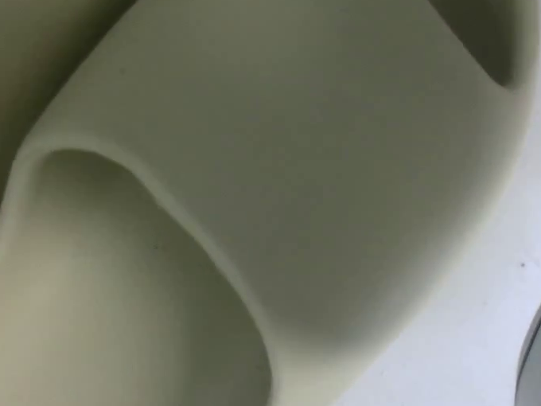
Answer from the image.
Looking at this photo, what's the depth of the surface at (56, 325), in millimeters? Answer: 207 millimeters.
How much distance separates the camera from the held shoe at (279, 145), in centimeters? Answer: 15.5 centimeters.
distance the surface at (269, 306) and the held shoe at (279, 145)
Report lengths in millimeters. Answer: 34 millimeters.
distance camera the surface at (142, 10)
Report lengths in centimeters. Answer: 17.0 centimeters.
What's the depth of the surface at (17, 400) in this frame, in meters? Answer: 0.212 meters.
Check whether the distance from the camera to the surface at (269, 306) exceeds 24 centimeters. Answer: No.
